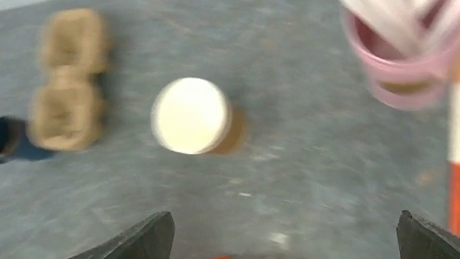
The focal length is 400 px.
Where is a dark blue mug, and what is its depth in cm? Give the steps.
Pixel: (9, 143)
Endpoints: (17, 118), (21, 158)
Size in pixels = √((21 − 17)² + (158 − 118)²) = 40 px
Real size ≈ 6.0 cm
Depth = focal length × real size / size in pixels = 400 × 6.0 / 40 = 60.0 cm
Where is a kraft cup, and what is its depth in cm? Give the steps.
Pixel: (195, 119)
Endpoints: (198, 79), (198, 154)
Size in pixels = 154 − 79 = 75 px
Real size ≈ 8.9 cm
Depth = focal length × real size / size in pixels = 400 × 8.9 / 75 = 47.5 cm
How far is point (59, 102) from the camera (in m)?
0.617
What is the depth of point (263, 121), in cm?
54.9
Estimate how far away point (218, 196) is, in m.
0.555
